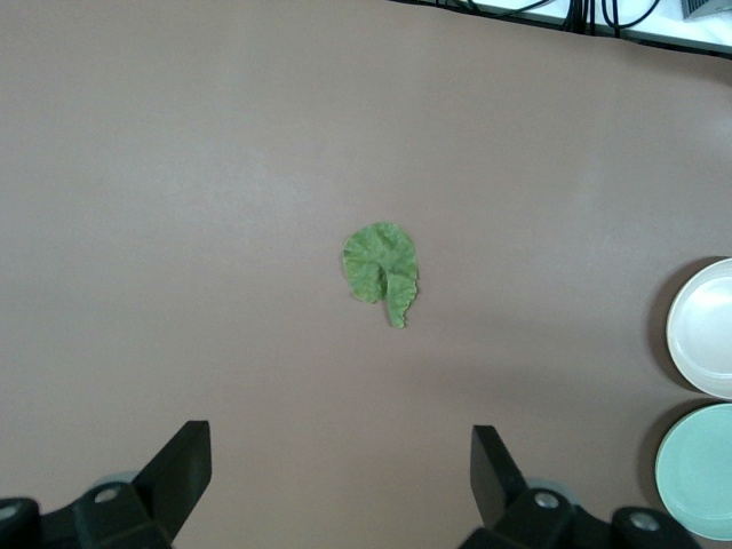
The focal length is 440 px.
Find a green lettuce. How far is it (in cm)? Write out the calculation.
Location: (380, 257)
Edge pixels: (347, 275), (416, 275)
Span in the image = 416 - 347 = 69 px
True span ~ 9.9 cm
Depth = focal length * true span / span in the image = 440 * 9.9 / 69 = 63.1 cm
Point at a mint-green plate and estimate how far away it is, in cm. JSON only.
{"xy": [694, 454], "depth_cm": 63.5}
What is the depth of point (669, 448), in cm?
63.0
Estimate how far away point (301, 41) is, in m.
0.61
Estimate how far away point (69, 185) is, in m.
0.63
